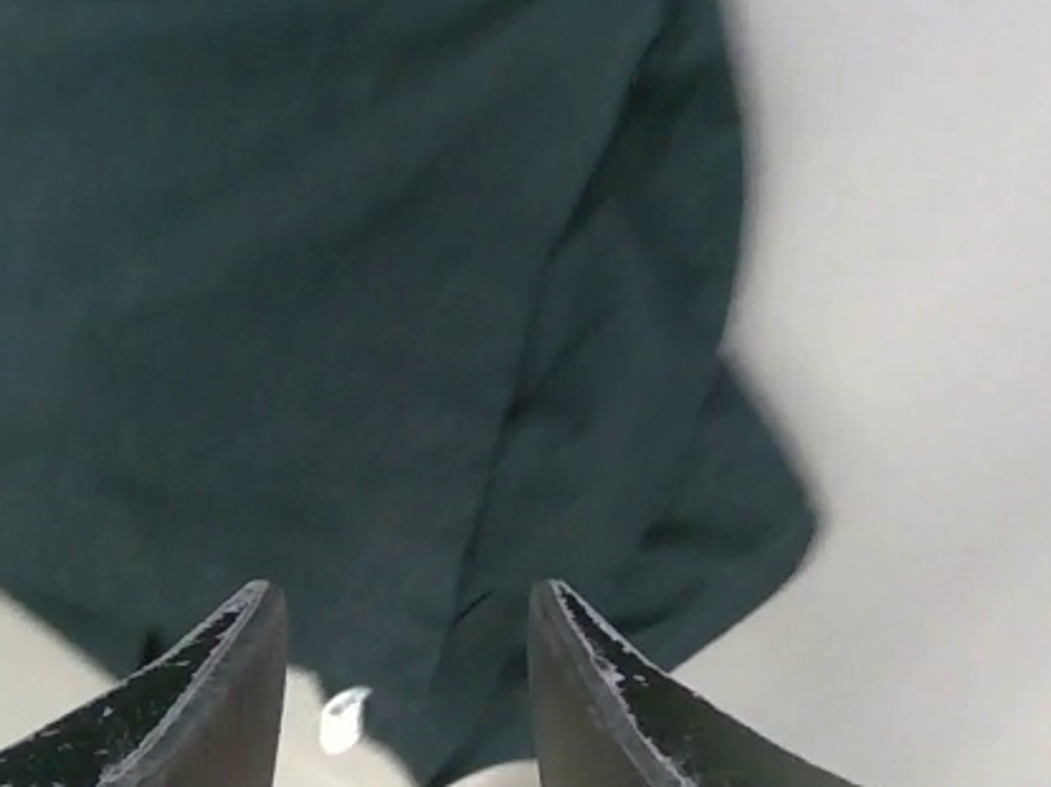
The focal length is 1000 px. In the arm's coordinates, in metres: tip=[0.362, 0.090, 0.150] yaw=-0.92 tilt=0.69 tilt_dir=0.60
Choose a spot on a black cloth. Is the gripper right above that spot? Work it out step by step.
Black cloth: at (153, 251)
Going straight down, the gripper lands at: (394, 455)
Offset right in the image ≈ -0.065 m
Offset up in the image ≈ 0.055 m
Image right, in the arm's axes = (cos(yaw), sin(yaw)) = (cos(-0.92), sin(-0.92)) = (0.606, -0.796)
Image up, in the arm's axes = (-sin(yaw), cos(yaw)) = (0.796, 0.606)
Move = offset right × image right + offset up × image up = -0.065 × (0.606, -0.796) + 0.055 × (0.796, 0.606) = (0.004, 0.085) m
Target = tip + move = (0.362, 0.090) + (0.004, 0.085) = (0.366, 0.175) m
Length of the move = √(0.004² + 0.085²) = 0.085 m
Lined up (within 0.02 m)? 0.085 ≥ 0.02, so no
